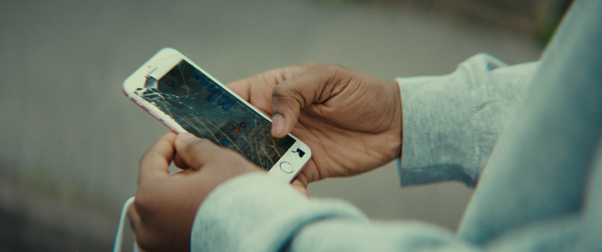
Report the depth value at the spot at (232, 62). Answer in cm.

Approx. 36.2 centimeters

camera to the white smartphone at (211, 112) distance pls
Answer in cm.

Approx. 24.4 centimeters

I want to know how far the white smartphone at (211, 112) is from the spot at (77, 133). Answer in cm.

Approx. 14.0 centimeters

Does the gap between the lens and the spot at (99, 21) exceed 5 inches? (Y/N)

Y

